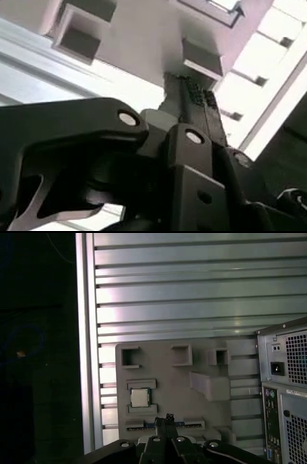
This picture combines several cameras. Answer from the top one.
need distance the point at <108, 52> to the point at <57, 149>
Use inches. Leave out the unit.
11.3
Is the point at <57, 149> at less than 2 inches from the camera?
No.
Which is the more faraway one, the point at <23, 11> or the point at <108, 52>?
point at <108, 52>
How much distance separates the camera from the point at <29, 226>, in inches? Leave out the unit.
3.9
Quick one: depth of the point at <132, 75>, in inches? Leave out the unit.
15.5
need distance the point at <230, 103> to the point at <132, 75>
Use inches. Leave out the unit.
3.6
Determine the additional camera distance of the point at <230, 103> over the point at <136, 141>. Use inches. Leave out the unit.
11.4
